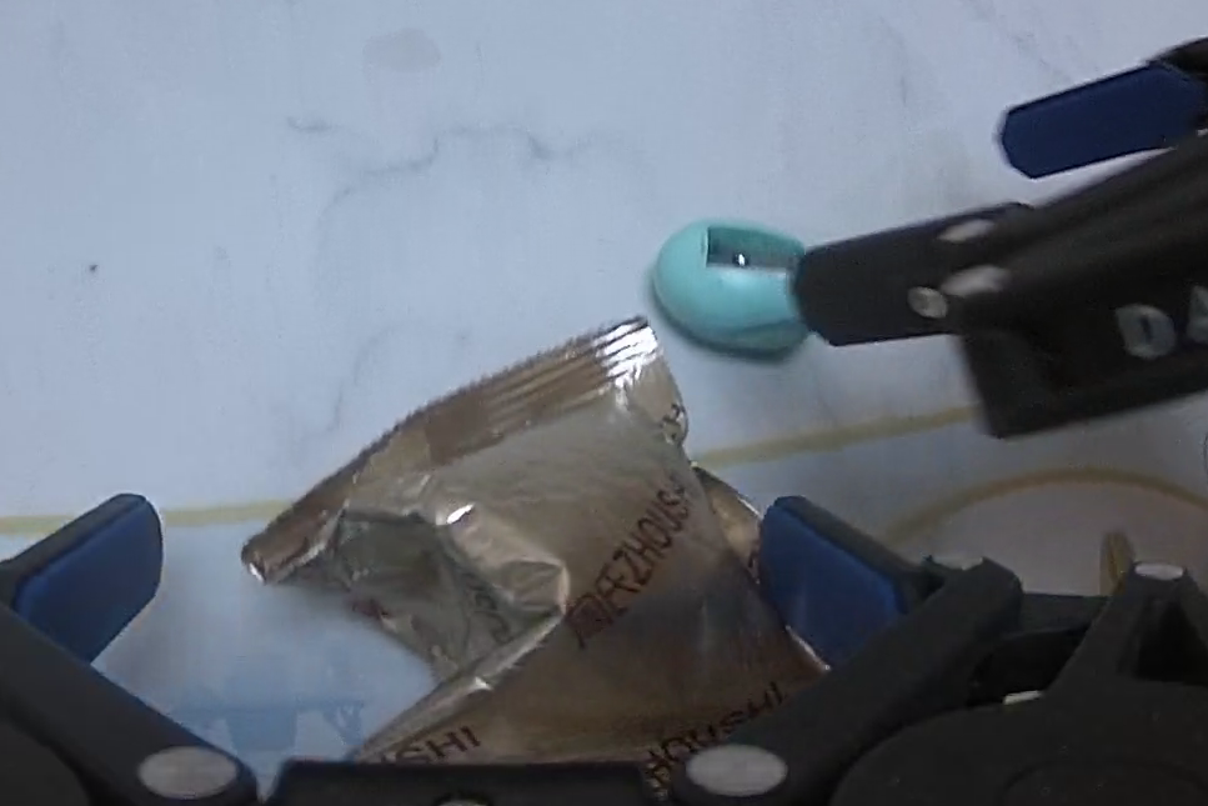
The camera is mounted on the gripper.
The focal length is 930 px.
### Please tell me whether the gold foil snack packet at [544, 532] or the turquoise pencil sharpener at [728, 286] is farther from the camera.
turquoise pencil sharpener

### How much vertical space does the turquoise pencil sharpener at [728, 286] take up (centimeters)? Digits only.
2.0

